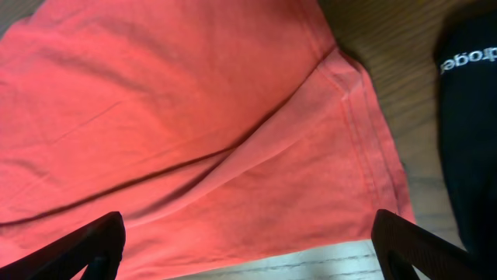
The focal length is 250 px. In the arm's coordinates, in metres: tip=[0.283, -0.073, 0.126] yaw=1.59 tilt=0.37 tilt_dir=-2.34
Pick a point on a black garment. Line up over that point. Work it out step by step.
Black garment: at (467, 57)
Going straight down, the gripper lands at: (287, 153)
Offset right in the picture ≈ 0.119 m
Offset up in the picture ≈ 0.078 m
Picture right, in the arm's axes = (cos(yaw), sin(yaw)) = (cos(1.59), sin(1.59)) = (-0.019, 1.000)
Picture up, in the arm's axes = (-sin(yaw), cos(yaw)) = (-1.000, -0.019)
Move = offset right × picture right + offset up × picture up = 0.119 × (-0.019, 1.000) + 0.078 × (-1.000, -0.019) = (-0.080, 0.118) m
Target = tip + move = (0.283, -0.073) + (-0.080, 0.118) = (0.203, 0.045) m
Length of the move = √((-0.080)² + 0.118²) = 0.143 m
Lined up to begin with (within 0.02 m)? 0.143 ≥ 0.02, so no
